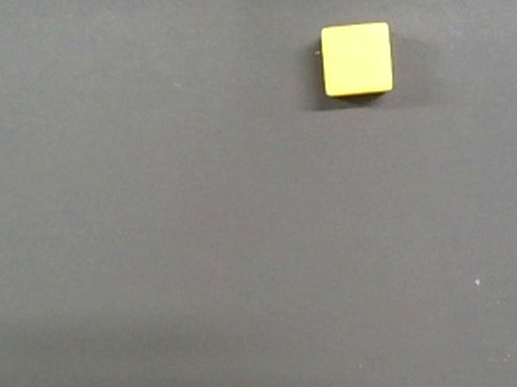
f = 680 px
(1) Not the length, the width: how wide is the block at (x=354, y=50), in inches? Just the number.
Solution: 2.0
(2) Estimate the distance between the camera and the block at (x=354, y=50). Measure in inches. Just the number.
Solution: 19.9
